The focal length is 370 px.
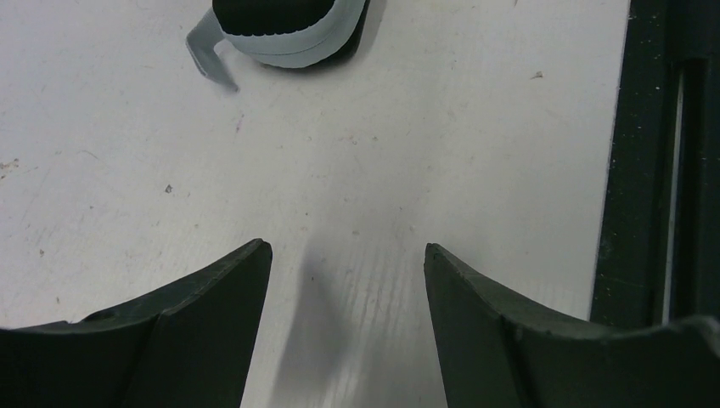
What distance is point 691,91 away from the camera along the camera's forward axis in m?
0.172

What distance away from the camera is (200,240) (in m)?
0.197

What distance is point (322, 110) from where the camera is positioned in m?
0.207

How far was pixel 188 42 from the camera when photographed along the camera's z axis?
8.39 inches

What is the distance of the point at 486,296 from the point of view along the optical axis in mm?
88

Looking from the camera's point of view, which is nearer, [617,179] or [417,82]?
[617,179]

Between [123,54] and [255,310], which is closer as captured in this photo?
[255,310]

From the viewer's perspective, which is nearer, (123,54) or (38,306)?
(38,306)

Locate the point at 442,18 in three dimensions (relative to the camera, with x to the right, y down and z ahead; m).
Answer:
(0.049, -0.110, 0.211)

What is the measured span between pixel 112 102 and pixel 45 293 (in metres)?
0.125

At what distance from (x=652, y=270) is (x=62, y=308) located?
293mm

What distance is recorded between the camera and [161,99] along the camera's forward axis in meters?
0.233

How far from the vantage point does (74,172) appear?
0.229 metres

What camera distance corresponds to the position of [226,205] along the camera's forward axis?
0.658 ft

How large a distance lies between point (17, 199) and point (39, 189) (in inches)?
0.64

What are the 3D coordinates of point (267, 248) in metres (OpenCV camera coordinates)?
(-0.036, 0.016, 0.149)

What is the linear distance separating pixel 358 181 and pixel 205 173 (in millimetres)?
90
